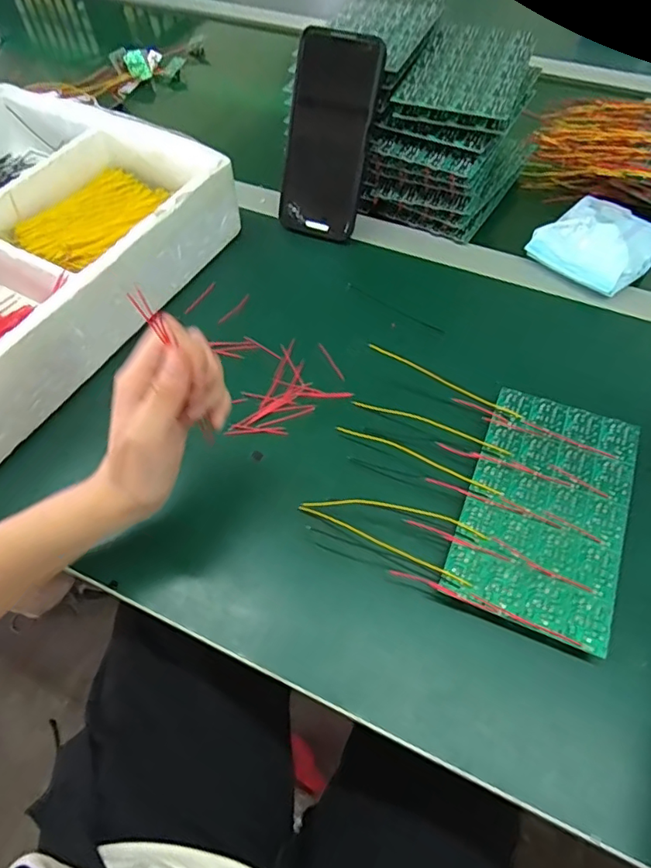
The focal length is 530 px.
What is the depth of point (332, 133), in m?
0.491
